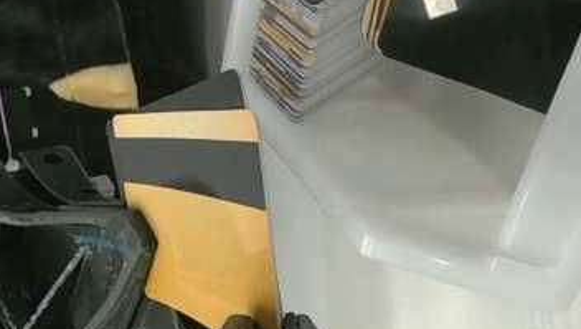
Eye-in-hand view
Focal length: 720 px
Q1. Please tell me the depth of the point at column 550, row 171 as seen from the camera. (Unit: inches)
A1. 8.2 in.

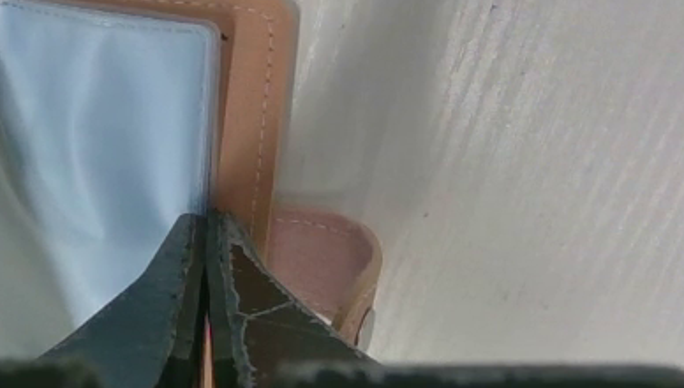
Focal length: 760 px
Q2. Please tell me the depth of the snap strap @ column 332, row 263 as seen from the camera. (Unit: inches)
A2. 6.1 in.

